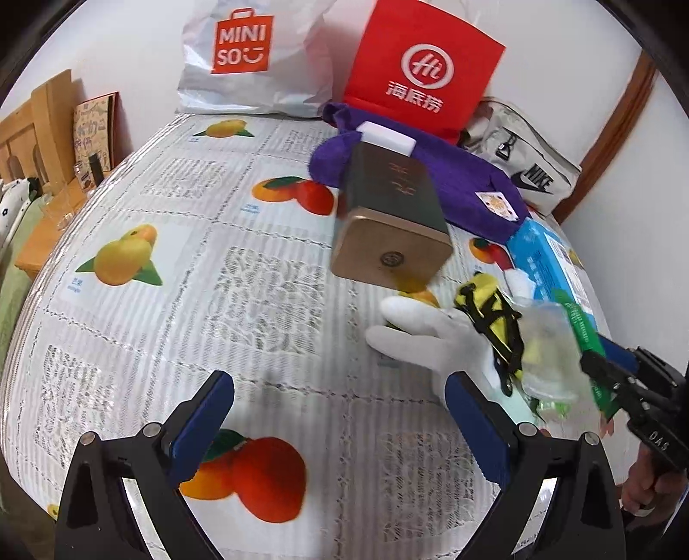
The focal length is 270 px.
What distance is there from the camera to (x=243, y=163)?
25.1 cm

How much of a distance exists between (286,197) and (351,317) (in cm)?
13.5

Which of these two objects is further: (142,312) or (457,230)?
(457,230)

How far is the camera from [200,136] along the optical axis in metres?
0.265

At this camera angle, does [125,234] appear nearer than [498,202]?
Yes

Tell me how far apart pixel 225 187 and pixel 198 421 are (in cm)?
22.1

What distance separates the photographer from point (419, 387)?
0.566 feet

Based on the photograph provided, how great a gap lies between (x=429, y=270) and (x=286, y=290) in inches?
4.20

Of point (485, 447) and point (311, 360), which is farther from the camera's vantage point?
point (311, 360)

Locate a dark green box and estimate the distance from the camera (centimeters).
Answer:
(392,216), 16.4 centimeters

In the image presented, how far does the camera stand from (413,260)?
0.603 ft

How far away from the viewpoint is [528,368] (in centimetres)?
16.6

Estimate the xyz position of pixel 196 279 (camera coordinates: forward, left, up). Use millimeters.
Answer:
(167, 102, 14)

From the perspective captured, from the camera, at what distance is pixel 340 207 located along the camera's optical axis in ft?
0.676

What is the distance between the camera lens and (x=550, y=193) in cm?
42.6

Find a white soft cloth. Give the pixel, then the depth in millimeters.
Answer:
(431, 340), 155 millimeters

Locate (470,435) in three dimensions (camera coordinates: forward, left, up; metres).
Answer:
(0.081, -0.049, -0.051)

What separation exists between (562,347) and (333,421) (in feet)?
0.694

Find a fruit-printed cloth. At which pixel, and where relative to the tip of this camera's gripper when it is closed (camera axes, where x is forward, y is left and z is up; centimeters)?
(181, 241), offset (4.8, 12.5, 8.0)

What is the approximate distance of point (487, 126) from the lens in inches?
14.78
